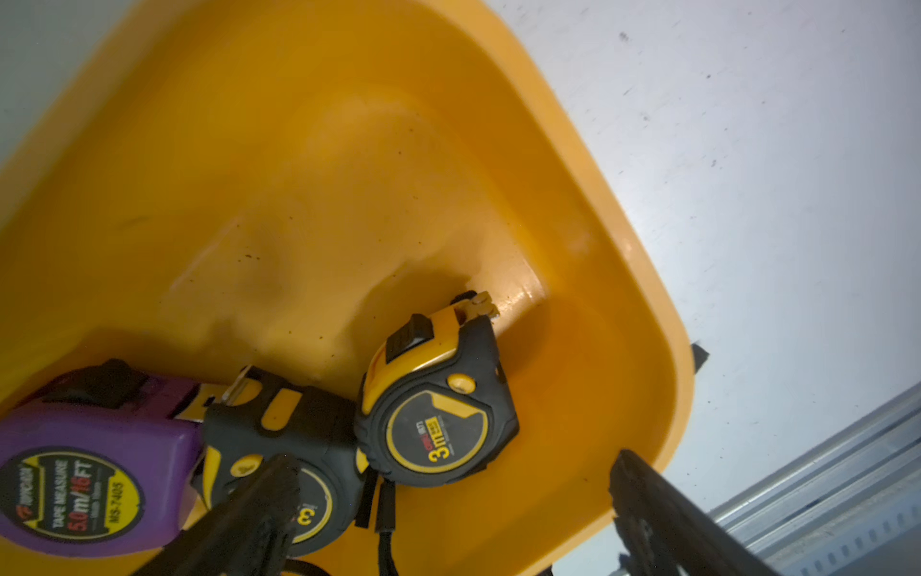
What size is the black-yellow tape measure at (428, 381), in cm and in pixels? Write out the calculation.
Real size ≈ 6.5 cm
Endpoints: (416, 313), (446, 483)
Size in the image = sqrt((446 - 416)^2 + (483 - 313)^2) = 173 px
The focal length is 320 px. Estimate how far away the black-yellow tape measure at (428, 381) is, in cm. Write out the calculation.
Distance from the camera = focal length * real size / size in the image = 320 * 6.5 / 173 = 12.0 cm
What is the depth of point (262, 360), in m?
0.142
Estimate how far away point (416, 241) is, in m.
0.132
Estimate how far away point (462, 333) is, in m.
0.113
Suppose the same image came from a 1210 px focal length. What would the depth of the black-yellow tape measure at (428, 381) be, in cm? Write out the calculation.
Distance from the camera = focal length * real size / size in the image = 1210 * 6.5 / 173 = 45.5 cm
